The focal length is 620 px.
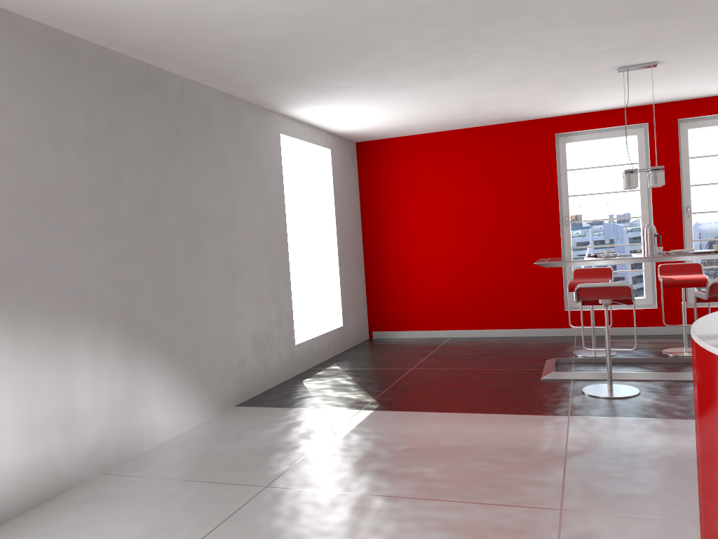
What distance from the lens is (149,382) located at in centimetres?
414

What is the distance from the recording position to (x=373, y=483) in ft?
10.7

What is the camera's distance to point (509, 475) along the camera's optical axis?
3.25 m

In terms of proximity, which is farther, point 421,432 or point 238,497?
point 421,432

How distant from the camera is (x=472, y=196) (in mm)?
7711

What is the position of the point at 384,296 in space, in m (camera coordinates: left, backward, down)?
(-0.34, -8.18, 0.36)

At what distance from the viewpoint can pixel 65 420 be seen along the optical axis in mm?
3466

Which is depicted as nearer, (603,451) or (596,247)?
(603,451)

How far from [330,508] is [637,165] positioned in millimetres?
5846

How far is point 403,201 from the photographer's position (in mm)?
8018

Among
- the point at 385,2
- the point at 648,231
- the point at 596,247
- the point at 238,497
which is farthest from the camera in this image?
the point at 596,247

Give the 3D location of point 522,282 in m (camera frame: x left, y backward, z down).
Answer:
(-1.99, -7.57, 0.16)

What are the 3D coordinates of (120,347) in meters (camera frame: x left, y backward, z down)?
(1.50, -3.90, 0.49)

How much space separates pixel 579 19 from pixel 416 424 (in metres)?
2.87

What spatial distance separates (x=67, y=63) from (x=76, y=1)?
51cm

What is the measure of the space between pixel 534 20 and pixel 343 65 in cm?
142

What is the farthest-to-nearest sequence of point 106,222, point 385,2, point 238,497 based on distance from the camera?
point 106,222 > point 385,2 > point 238,497

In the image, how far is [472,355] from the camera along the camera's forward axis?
21.7ft

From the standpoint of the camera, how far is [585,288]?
459 cm

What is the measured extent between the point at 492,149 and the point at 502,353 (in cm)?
255

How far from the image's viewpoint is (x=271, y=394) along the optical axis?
546 centimetres

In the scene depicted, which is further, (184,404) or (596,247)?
(596,247)

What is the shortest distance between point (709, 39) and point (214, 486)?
4.63 m
